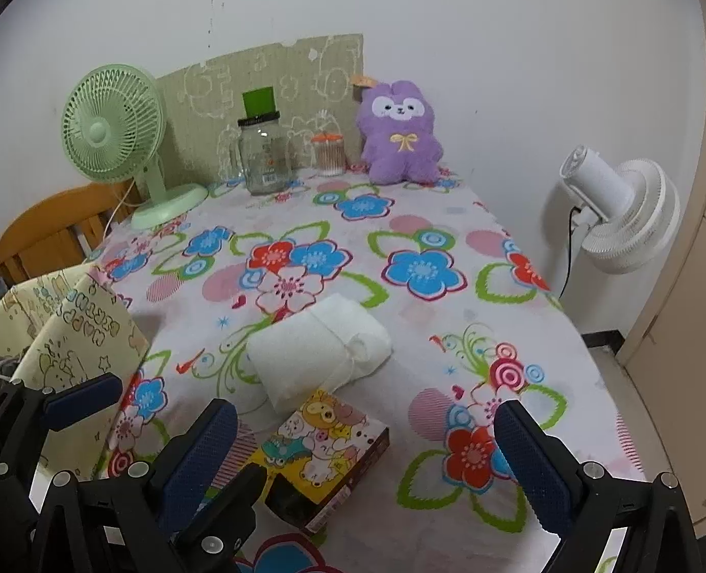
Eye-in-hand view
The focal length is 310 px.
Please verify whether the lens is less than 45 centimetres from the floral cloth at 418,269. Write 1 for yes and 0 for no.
1

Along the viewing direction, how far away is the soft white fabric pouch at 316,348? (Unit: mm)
roughly 196 millimetres

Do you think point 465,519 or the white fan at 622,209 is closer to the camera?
point 465,519

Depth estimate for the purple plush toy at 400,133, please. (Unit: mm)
roughly 467 millimetres

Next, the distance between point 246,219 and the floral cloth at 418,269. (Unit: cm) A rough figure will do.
roughly 27 centimetres

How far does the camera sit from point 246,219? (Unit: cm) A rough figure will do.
roughly 44 centimetres

